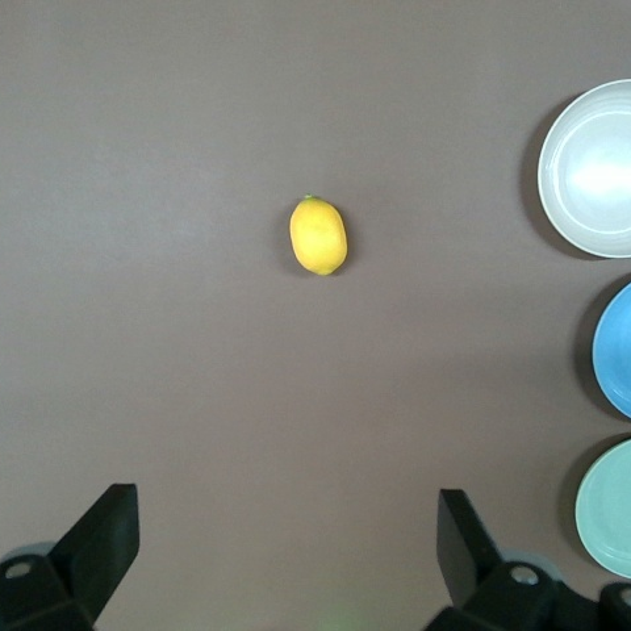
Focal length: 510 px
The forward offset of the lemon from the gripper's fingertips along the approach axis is 405 millimeters.
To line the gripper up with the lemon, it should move 7 millimeters right and 123 millimeters up.
